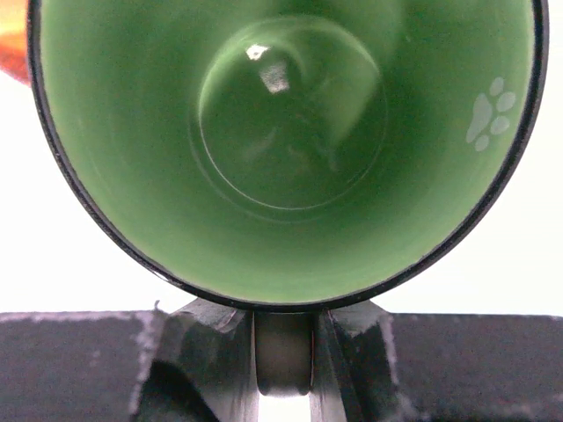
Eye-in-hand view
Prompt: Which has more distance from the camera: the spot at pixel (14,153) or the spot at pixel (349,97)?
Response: spot at pixel (14,153)

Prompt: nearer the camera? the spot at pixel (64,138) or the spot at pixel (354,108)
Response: spot at pixel (64,138)

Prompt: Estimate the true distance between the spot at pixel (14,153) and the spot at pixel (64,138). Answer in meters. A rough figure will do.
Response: 0.14

